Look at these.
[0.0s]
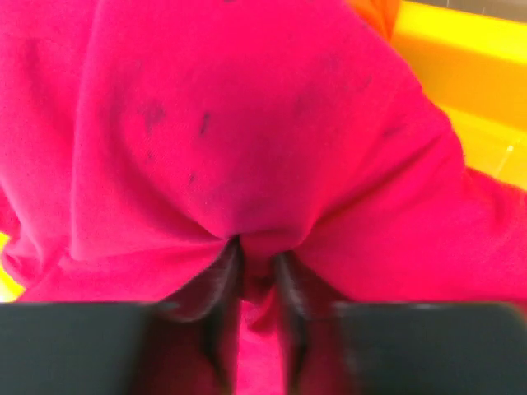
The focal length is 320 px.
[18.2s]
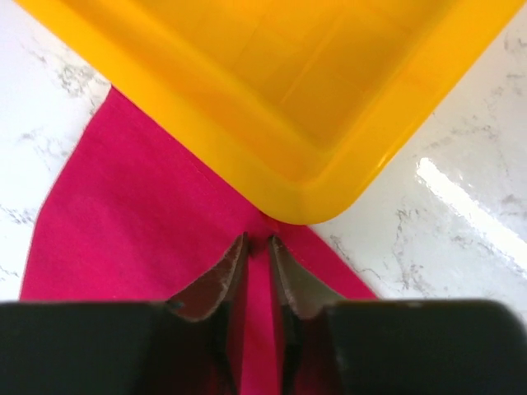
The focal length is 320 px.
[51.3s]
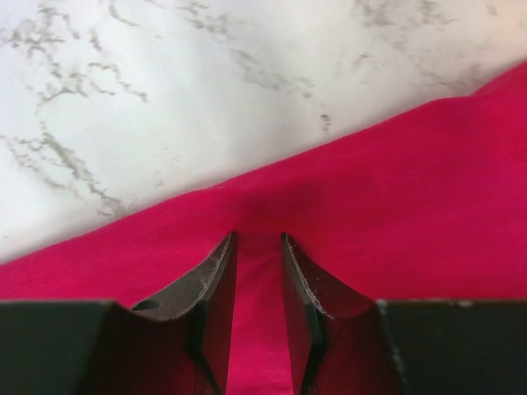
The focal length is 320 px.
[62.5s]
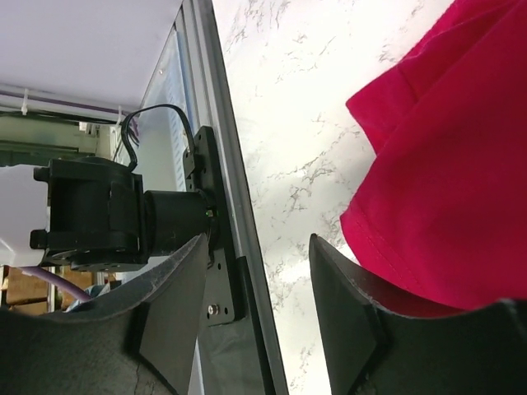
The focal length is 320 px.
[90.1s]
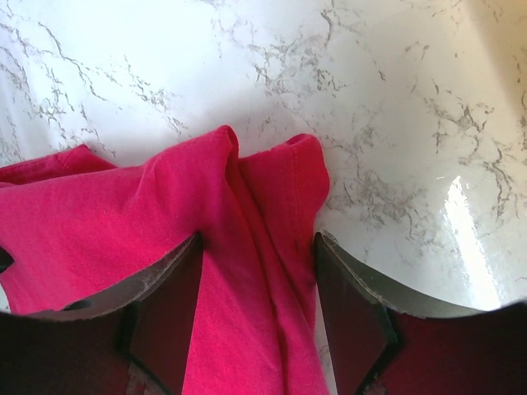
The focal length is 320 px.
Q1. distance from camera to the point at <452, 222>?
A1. 12.9 cm

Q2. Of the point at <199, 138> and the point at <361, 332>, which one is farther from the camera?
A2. the point at <199, 138>

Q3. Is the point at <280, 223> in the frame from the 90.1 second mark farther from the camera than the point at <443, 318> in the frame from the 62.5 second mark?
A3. yes

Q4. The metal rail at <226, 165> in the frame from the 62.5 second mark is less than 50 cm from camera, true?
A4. yes

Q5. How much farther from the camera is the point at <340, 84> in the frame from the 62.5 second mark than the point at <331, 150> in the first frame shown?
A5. 8.9 cm

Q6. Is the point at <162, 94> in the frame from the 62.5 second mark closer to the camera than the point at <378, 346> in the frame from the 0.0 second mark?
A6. no

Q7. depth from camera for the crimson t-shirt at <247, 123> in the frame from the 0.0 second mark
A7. 11.0 cm

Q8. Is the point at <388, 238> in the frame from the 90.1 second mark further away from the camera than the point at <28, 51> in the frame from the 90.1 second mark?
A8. no

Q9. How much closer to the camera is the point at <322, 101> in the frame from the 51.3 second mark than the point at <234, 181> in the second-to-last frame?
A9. 16.0 cm

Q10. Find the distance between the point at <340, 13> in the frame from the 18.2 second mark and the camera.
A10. 13.2 cm

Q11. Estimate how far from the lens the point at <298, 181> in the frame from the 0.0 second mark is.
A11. 11.1 cm

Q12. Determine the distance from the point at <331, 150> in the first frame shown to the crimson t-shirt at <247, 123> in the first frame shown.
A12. 3.0 cm

